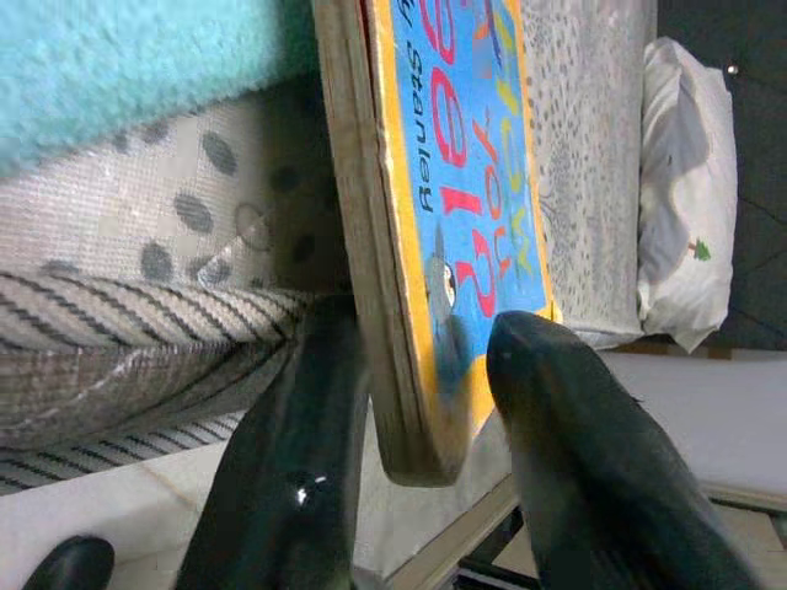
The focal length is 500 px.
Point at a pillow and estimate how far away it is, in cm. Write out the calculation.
Pixel: (690, 177)
Edges: (683, 347), (692, 57)
Size in the image = sqrt((692 - 683)^2 + (347 - 57)^2) = 290 px
Real size: about 60.6 cm
Distance from the camera = focal length * real size / size in the image = 500 * 60.6 / 290 = 104.5 cm
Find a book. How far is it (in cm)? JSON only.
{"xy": [424, 76], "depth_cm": 10.5}
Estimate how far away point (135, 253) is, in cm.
8.0
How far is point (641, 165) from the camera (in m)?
1.000
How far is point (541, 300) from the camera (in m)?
0.210
